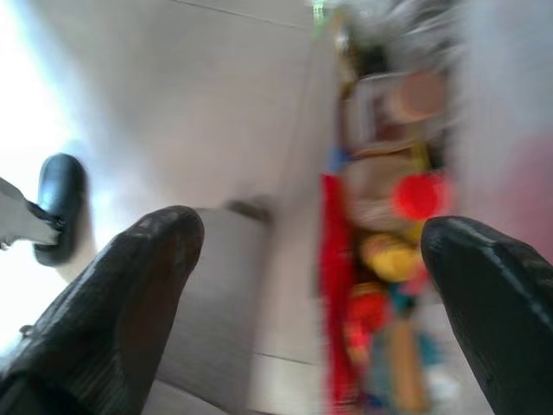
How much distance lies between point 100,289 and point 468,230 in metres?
0.08

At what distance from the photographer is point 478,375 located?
77 millimetres

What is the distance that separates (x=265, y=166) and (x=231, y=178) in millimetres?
66

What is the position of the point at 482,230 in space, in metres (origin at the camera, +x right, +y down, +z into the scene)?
(0.049, 0.006, 0.082)

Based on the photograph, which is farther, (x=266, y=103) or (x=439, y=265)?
(x=266, y=103)

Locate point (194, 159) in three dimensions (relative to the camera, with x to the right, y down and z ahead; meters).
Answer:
(-0.146, -0.078, 0.616)

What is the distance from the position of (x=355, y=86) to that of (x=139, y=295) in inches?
23.39

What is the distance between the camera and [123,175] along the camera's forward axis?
23.94 inches

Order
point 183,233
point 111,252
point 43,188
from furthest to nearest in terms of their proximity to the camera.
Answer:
point 43,188 > point 183,233 > point 111,252

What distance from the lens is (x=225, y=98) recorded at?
611 mm

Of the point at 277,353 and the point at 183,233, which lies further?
the point at 277,353

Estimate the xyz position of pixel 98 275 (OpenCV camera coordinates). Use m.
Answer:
(-0.032, 0.013, 0.063)

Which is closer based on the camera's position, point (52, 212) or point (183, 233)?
point (183, 233)

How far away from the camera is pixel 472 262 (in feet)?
0.26

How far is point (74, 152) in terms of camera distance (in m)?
0.60

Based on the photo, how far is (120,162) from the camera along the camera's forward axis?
1.988 ft

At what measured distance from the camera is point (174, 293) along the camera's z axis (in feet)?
0.28

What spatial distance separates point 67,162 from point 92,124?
0.254ft

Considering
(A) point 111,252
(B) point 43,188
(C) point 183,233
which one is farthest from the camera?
(B) point 43,188

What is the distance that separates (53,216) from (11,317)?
0.655 feet

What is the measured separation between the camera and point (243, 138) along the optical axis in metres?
0.62

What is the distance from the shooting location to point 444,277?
90mm
